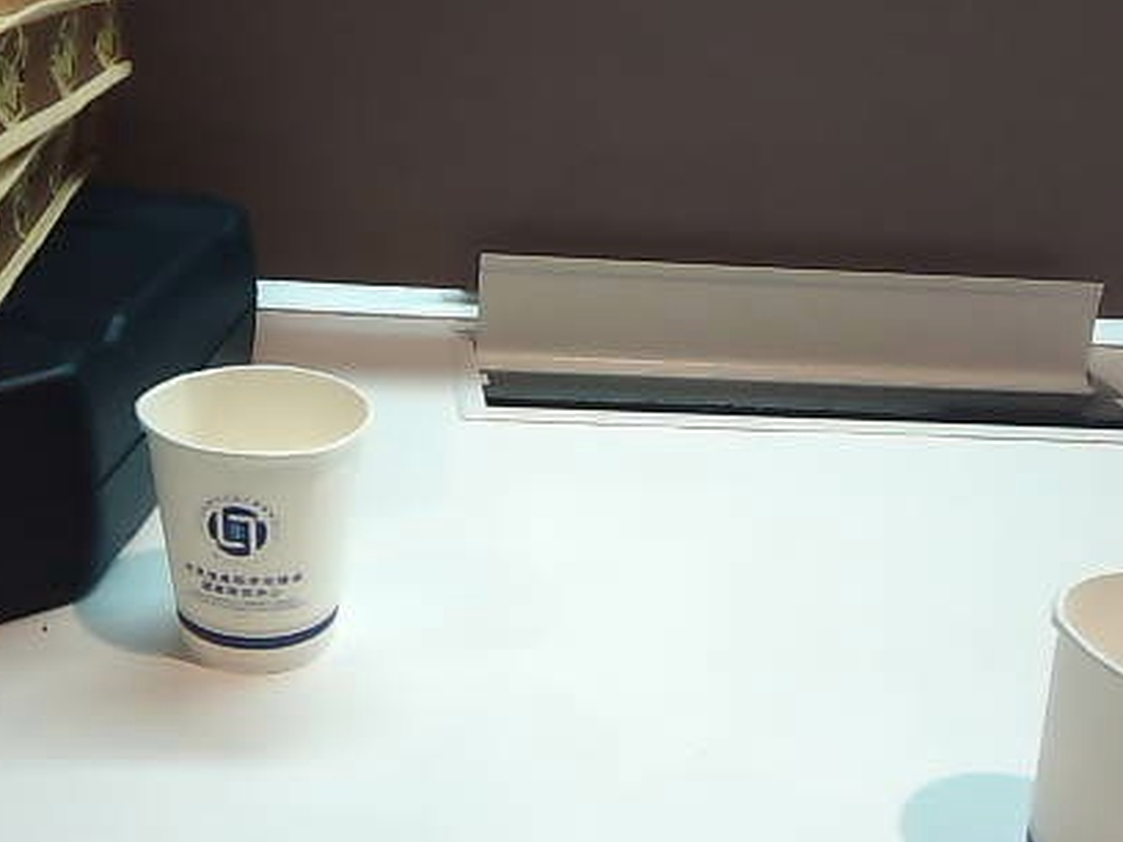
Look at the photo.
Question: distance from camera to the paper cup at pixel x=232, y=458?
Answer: 0.369 m from the camera.

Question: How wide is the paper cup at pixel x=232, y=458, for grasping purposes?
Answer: Probably around 0.057 m.

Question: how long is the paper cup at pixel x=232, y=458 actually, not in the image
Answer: close to 0.101 m

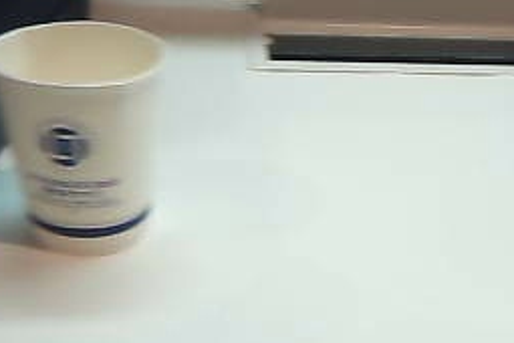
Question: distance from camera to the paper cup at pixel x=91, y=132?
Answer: 0.365 m from the camera.

